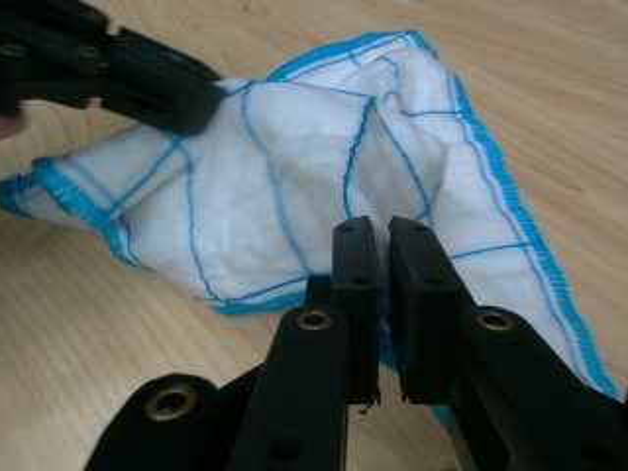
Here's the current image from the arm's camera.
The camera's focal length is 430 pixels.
Point (246, 338) is how far from the camera in mm? Number only.
180
Find the depth of point (311, 199). In mm, please. Number only.
126
I want to know how far point (468, 197) is from point (232, 244). In mm, please. Number only.
110
Tell me whether point (491, 209) is closer to the camera than point (232, 244). Return a boolean.
False
how far point (246, 338) from point (311, 199)
In mm, please. Number only.
81
Is point (468, 197) nearer to the point the photo was taken from than point (501, 446)? Return a boolean.
False
